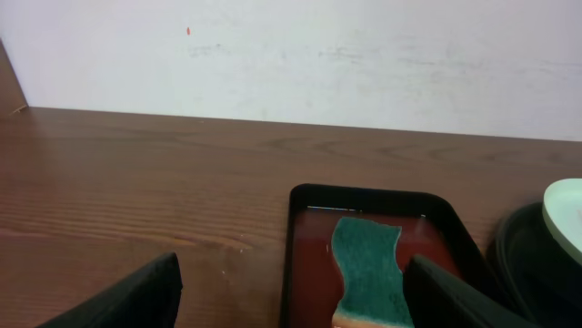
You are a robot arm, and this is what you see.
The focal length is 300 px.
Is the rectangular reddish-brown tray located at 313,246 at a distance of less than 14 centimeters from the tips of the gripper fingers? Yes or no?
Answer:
no
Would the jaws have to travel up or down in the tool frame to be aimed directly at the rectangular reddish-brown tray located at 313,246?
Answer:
down
